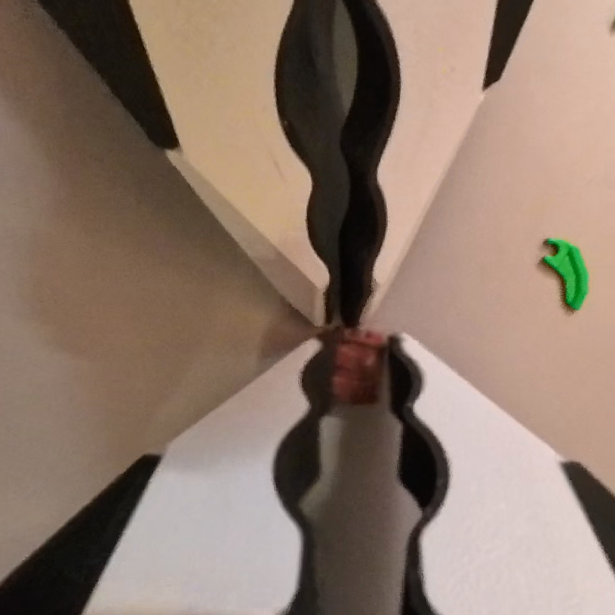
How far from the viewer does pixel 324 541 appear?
0.165 m

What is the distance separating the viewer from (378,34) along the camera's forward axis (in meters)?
0.112

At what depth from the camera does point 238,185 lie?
0.118 meters

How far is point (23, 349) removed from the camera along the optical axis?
0.182 metres

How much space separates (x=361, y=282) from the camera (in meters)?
0.141

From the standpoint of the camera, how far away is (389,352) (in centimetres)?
12.7

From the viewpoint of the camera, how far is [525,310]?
0.155 m

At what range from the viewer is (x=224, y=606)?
0.068 metres

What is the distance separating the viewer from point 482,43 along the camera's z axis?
114 mm
